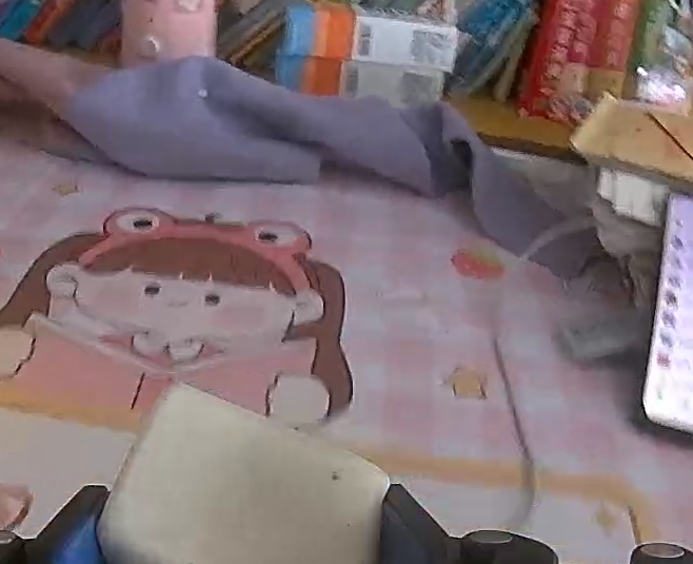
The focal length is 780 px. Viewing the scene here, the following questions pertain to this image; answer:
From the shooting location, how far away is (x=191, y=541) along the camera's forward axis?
11.8cm

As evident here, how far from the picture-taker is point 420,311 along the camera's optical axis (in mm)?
479

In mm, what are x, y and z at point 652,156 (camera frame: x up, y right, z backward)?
(86, 212, -509)

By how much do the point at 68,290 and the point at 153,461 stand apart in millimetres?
346

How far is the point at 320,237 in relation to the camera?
537mm

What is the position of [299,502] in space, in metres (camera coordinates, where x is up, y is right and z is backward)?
(-0.036, -0.007, -0.126)

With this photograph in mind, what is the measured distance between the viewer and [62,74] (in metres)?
0.57

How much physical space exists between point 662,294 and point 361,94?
328 millimetres

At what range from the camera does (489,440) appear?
1.276ft

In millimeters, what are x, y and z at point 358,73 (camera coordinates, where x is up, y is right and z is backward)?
(176, 13, -651)

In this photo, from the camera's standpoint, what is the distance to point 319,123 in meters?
0.59

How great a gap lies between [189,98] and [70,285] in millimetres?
191

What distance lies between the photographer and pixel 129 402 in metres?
0.37

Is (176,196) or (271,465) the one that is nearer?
(271,465)

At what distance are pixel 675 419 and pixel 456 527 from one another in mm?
155

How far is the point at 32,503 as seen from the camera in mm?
308

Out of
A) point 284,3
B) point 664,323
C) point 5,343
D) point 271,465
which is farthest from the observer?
point 284,3

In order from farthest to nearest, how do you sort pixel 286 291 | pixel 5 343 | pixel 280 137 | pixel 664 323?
pixel 280 137 > pixel 286 291 > pixel 664 323 > pixel 5 343

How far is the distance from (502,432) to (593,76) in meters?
0.46

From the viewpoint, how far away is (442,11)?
675 mm

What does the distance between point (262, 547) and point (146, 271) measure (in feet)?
1.22

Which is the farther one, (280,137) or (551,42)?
(551,42)

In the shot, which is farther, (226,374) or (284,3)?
(284,3)
